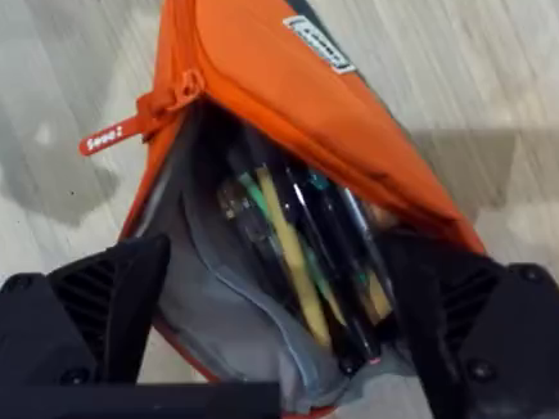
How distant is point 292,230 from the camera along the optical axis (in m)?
0.23

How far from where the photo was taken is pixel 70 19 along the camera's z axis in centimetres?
29.5

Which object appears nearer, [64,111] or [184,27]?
[184,27]

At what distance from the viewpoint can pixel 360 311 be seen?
0.24 metres

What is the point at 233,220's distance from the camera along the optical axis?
0.793ft

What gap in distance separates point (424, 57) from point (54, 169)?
24.1 centimetres

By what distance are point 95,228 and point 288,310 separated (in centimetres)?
14.9

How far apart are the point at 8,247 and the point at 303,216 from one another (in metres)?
0.23

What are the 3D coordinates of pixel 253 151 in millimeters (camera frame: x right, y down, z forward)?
(-13, -29, 230)

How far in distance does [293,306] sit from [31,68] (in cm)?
23.1

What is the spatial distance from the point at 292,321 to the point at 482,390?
0.14m

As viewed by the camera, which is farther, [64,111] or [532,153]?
[64,111]

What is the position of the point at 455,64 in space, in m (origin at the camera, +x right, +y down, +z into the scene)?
(0.091, -0.075, 0.244)

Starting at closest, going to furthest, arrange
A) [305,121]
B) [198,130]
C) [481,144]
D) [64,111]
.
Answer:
[305,121] → [198,130] → [481,144] → [64,111]

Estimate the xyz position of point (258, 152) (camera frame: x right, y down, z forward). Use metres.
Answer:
(-0.010, -0.028, 0.229)

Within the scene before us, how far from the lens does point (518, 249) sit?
0.25m

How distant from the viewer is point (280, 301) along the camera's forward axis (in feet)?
0.79

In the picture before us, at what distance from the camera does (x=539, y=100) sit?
0.24 meters

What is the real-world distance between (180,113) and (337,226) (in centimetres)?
9.2

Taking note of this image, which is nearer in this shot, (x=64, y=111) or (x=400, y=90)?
(x=400, y=90)

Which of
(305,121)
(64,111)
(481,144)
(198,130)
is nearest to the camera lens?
(305,121)

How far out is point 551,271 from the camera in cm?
24.5

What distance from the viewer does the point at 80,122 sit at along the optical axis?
0.30 m
